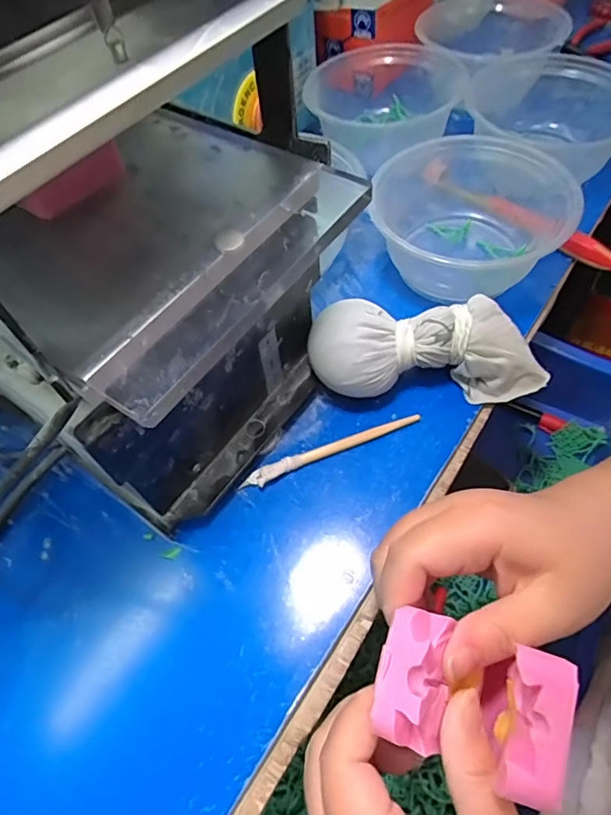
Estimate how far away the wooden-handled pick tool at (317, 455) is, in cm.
30.7
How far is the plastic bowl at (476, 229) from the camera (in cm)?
36.6
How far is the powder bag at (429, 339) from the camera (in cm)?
30.8
